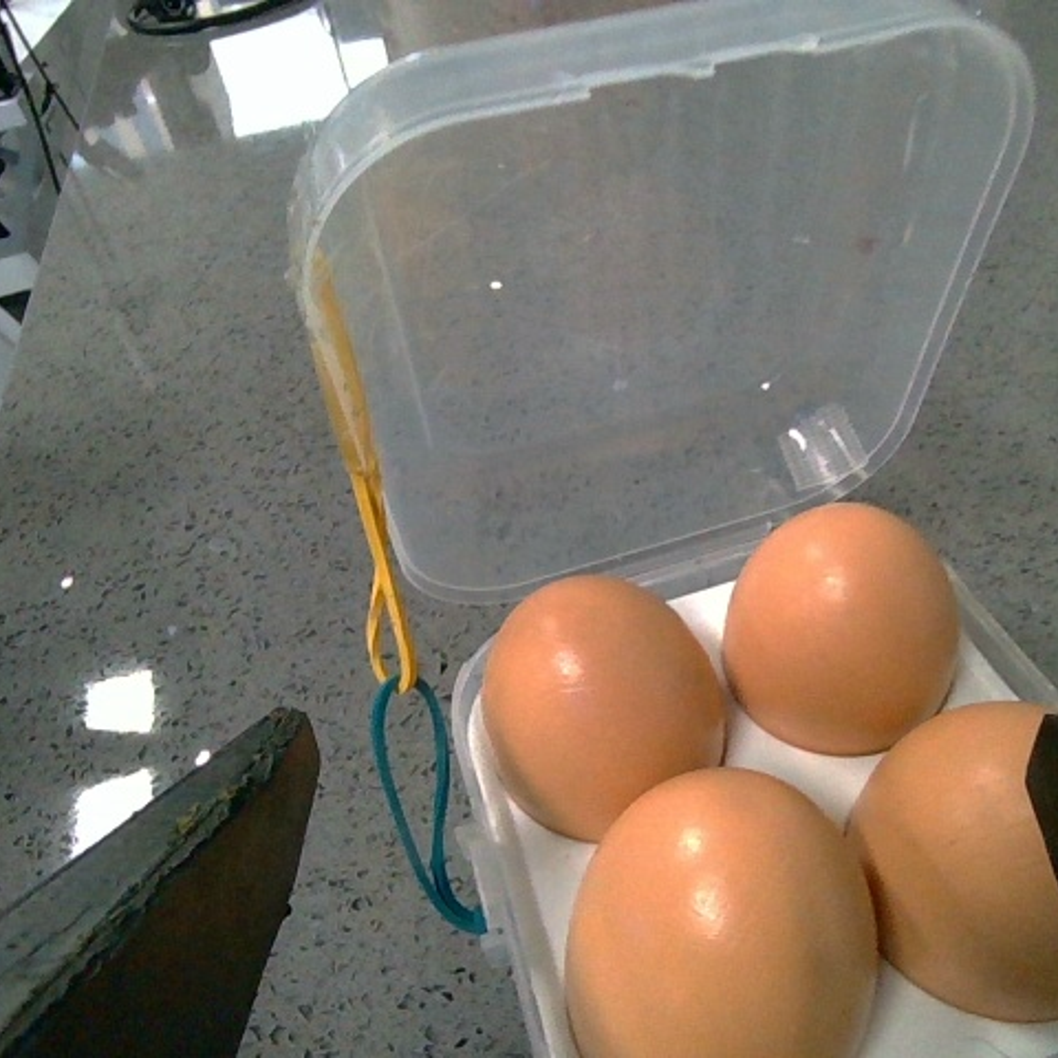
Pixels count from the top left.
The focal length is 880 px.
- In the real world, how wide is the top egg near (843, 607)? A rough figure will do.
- 4 centimeters
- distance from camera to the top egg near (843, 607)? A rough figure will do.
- 14 centimeters
